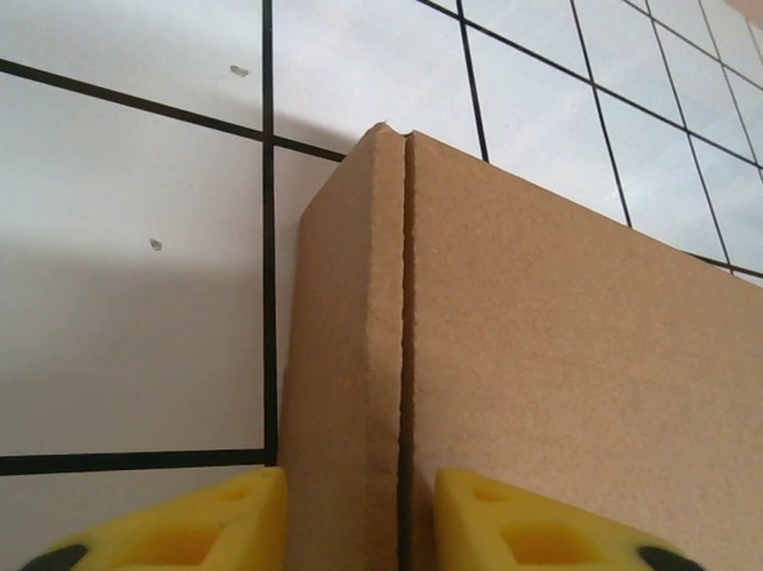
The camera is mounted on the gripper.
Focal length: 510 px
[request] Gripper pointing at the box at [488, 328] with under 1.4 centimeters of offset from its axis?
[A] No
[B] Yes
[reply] [A]
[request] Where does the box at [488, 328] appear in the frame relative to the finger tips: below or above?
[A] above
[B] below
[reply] [A]
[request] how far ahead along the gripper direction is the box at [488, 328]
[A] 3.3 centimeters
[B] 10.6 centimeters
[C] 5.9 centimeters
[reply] [A]
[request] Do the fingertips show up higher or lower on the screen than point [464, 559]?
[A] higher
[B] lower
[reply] [A]
